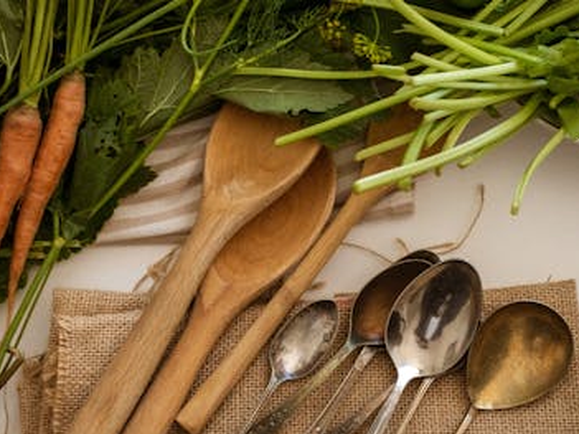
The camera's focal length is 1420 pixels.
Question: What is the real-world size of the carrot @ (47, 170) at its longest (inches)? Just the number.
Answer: 5.7

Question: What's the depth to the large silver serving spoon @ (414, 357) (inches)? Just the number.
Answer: 33.0

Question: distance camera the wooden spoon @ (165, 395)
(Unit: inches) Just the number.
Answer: 32.0

